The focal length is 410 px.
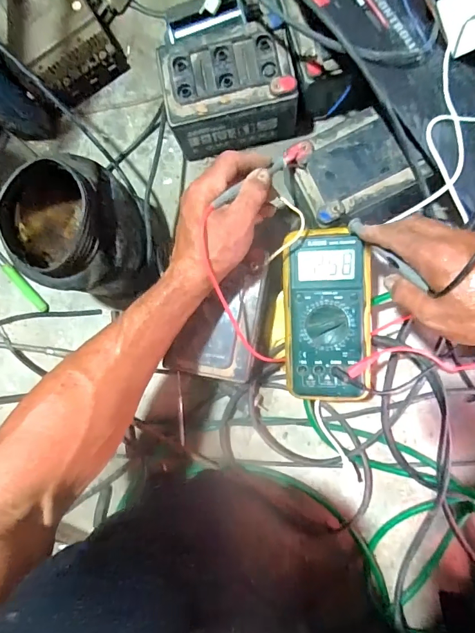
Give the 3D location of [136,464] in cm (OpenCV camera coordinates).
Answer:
(-13.6, 20.0, 54.7)

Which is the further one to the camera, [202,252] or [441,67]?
[441,67]

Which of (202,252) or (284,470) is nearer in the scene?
(202,252)

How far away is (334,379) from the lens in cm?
44.9

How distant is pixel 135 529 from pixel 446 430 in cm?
40.2

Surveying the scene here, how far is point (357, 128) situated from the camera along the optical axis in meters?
0.441

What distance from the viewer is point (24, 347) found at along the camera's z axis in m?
0.583

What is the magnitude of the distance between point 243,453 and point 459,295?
0.339 meters

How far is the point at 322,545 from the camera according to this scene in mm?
520

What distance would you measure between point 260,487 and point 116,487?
0.659 feet

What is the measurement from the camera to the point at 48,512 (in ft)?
0.977

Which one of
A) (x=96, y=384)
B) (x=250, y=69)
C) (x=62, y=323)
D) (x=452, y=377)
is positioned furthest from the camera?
(x=62, y=323)

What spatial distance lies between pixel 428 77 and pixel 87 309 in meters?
0.509

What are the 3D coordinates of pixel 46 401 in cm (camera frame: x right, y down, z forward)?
(-14.7, 6.5, 31.1)

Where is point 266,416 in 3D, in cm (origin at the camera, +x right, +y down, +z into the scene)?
(3.7, 13.1, 52.9)

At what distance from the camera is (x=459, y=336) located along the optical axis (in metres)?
0.323

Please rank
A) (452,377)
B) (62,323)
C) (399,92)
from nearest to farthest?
(399,92) < (452,377) < (62,323)

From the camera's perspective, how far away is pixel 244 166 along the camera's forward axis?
38.4cm

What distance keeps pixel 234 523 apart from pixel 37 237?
425 millimetres

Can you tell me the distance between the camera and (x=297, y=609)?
0.515 meters

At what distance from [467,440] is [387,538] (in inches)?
6.31

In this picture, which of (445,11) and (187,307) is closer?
(187,307)

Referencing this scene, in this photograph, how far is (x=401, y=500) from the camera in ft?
1.670
